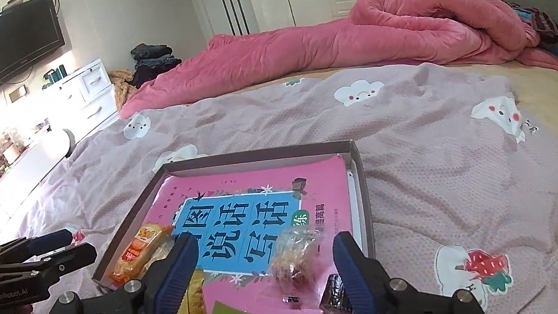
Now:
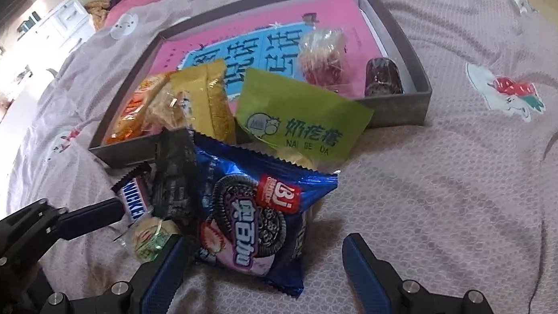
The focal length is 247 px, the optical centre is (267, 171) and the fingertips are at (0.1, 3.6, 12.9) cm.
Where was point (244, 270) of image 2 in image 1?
out of view
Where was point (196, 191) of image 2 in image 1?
out of view
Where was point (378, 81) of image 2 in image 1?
[330, 303]
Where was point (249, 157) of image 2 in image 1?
out of view
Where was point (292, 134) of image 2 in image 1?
out of view
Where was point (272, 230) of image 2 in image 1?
out of view
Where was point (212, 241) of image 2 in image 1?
out of view
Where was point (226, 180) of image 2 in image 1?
out of view
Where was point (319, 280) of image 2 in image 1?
out of view
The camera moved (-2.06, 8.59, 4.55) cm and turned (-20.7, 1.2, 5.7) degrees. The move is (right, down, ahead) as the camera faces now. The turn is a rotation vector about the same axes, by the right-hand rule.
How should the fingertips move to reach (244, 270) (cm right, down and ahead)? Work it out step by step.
Match in image 1: out of view, so can't triangulate
Estimated depth ~ 11.4 cm
Right of the camera ~ -1.1 cm
Down from the camera ~ 4.9 cm
Offset = (right, down, depth) - fingertips = (-1.1, 4.9, 11.4) - (0.1, 3.6, 12.9) = (-1.2, 1.3, -1.5) cm
Between the fingers? yes
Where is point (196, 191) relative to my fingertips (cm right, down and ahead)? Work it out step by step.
Match in image 1: out of view, so can't triangulate
Estimated depth ~ 11.7 cm
Right of the camera = (x - centre x) * depth / focal length = (196 - 267) * 11.7 / 247 = -3.4 cm
Down from the camera = (y - centre y) * depth / focal length = (191 - 171) * 11.7 / 247 = 0.9 cm
Offset = (right, down, depth) - fingertips = (-3.4, 0.9, 11.7) - (0.1, 3.6, 12.9) = (-3.5, -2.7, -1.2) cm
Between the fingers? no
